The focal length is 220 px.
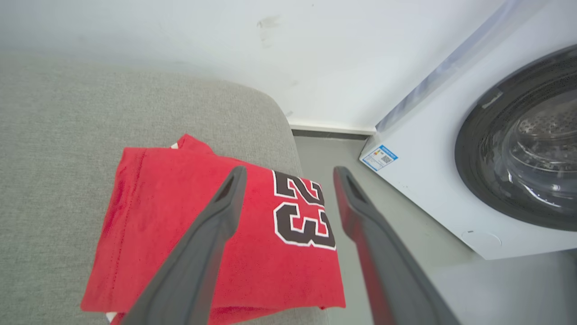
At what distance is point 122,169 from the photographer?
0.607ft

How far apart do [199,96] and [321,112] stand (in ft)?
1.444

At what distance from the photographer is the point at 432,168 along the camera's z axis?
775 millimetres

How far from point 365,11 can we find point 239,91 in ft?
1.046

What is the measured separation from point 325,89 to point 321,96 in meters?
0.027

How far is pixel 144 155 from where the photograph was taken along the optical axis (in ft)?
0.652

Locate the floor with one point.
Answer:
(324,154)

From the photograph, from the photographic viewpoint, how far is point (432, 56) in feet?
1.869

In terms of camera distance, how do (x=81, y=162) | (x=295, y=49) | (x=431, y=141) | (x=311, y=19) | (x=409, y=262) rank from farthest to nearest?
(x=431, y=141) → (x=295, y=49) → (x=311, y=19) → (x=81, y=162) → (x=409, y=262)

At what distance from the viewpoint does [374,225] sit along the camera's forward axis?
0.075 m

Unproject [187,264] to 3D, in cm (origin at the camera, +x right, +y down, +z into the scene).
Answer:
(-2.8, 2.9, 6.2)

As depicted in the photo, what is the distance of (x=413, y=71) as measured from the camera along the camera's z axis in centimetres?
60.6

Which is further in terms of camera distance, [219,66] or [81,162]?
[219,66]

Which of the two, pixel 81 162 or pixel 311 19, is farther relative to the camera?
pixel 311 19

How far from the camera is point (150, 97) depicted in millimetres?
289

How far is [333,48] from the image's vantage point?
510 millimetres

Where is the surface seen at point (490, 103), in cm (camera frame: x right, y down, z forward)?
(50.0, -13.9, 52.0)

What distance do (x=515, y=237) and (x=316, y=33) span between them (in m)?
1.009

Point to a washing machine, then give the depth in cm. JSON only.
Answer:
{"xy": [428, 180], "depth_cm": 79.3}
